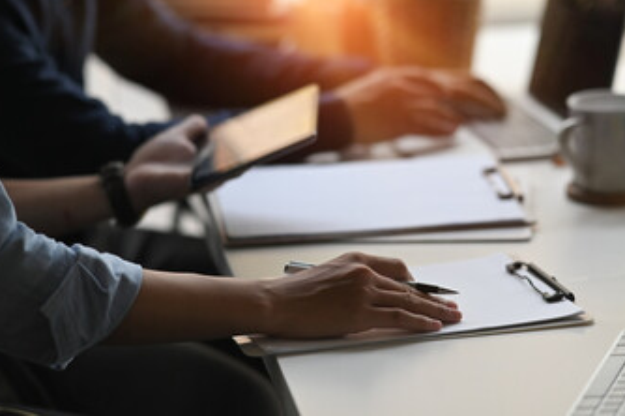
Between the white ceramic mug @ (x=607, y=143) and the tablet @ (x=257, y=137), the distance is 34 centimeters.
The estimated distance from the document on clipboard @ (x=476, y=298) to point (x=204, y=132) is 48 centimeters.
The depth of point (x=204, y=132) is 180 centimeters.
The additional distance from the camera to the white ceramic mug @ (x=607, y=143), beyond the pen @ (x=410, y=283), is 24 centimeters.
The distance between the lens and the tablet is 170 centimeters.
